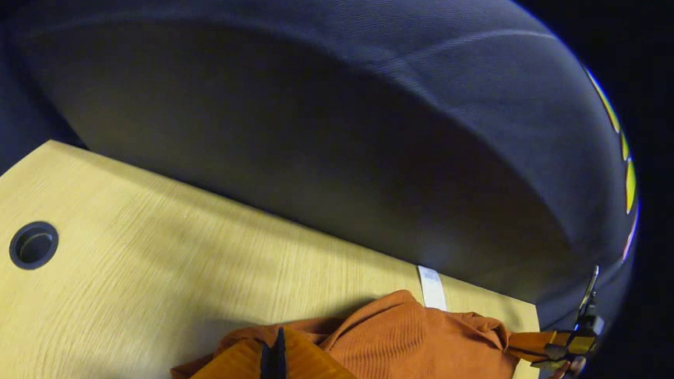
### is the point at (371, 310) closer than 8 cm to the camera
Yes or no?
no

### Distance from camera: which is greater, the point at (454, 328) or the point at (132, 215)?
point at (454, 328)

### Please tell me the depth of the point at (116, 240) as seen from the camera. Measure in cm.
12.1

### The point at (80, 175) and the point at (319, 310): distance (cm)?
24.9

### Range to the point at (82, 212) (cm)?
11.6

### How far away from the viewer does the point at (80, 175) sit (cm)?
13.1

